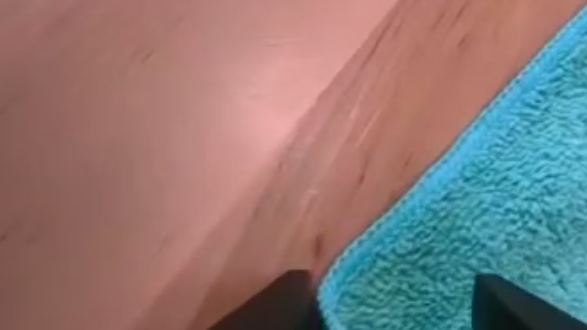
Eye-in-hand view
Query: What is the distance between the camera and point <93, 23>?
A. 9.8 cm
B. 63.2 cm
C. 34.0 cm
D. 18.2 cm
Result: A. 9.8 cm
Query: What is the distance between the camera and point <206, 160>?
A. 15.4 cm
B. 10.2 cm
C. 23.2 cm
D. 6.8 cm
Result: B. 10.2 cm
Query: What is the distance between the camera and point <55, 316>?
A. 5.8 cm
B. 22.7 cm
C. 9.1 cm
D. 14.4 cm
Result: C. 9.1 cm
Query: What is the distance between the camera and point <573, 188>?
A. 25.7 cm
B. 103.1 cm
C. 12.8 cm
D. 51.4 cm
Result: C. 12.8 cm
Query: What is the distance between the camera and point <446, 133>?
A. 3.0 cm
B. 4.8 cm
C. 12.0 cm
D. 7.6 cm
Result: C. 12.0 cm
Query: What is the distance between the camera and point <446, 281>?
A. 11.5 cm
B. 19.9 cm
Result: A. 11.5 cm
